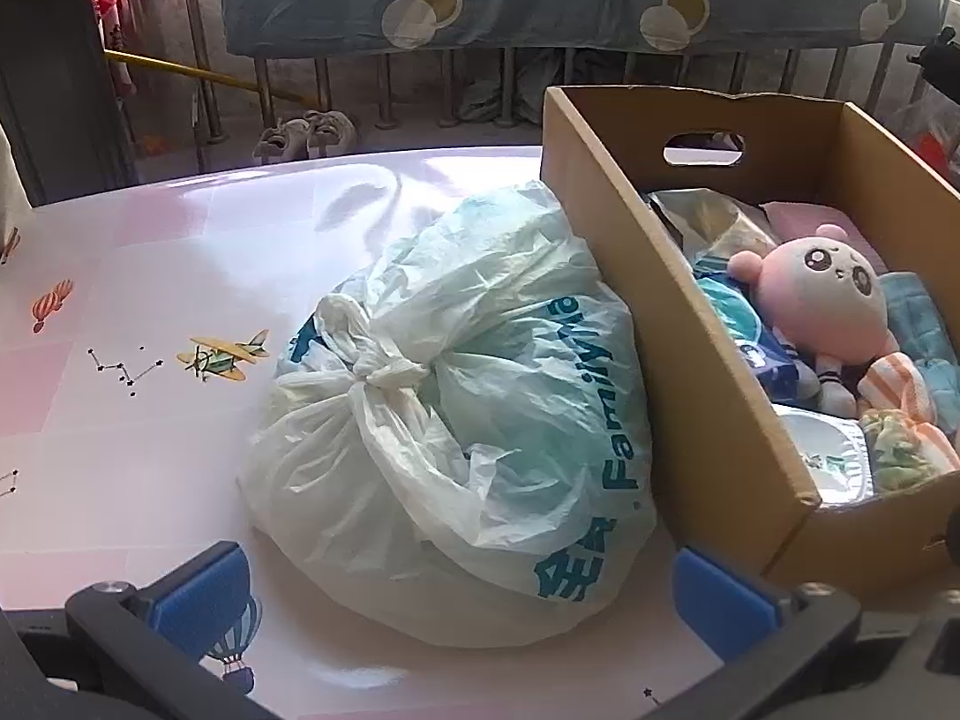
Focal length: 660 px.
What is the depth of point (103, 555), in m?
0.33
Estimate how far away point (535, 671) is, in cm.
27.8
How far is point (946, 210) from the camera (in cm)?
38.4
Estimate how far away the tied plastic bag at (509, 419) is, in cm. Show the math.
Physical span ≈ 20.1 cm
Edges: (290, 562), (634, 339)
Apparent span = √((634 − 290)² + (562 − 339)²) = 410 px
Distance from the camera = focal length × physical span ÷ apparent span = 660 × 20.1 ÷ 410 = 32.4 cm
